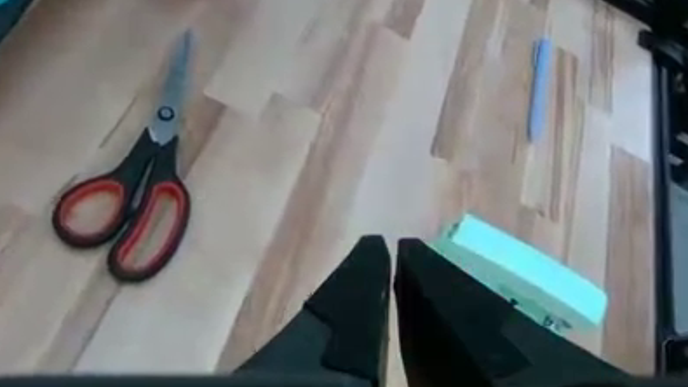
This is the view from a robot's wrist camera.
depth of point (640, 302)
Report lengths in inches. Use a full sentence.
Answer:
Point (640, 302) has a depth from the camera of 20 in.
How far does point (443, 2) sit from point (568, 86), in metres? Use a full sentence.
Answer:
The vector from point (568, 86) to point (443, 2) has a length of 0.16 m.
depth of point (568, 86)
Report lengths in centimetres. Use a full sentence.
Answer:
Relative to the camera, point (568, 86) sits at a depth of 60 cm.
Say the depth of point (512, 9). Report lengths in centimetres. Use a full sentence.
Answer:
Along the camera's viewing axis, point (512, 9) is 63 cm out.
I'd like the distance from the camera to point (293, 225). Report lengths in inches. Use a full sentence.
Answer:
In camera coordinates, point (293, 225) has a depth of 16 in.
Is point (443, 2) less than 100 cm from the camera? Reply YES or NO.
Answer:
YES.
